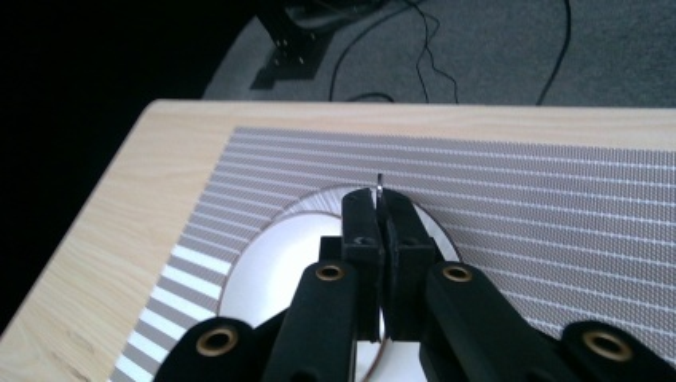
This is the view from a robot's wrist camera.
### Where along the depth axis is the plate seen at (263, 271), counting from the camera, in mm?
236 mm.

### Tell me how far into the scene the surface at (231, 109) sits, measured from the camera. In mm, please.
435 mm.

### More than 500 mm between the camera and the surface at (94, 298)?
No.

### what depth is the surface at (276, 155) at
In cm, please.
36.6 cm.

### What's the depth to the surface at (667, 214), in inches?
8.1 in.

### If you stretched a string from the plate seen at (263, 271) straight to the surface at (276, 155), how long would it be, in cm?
16.0 cm.

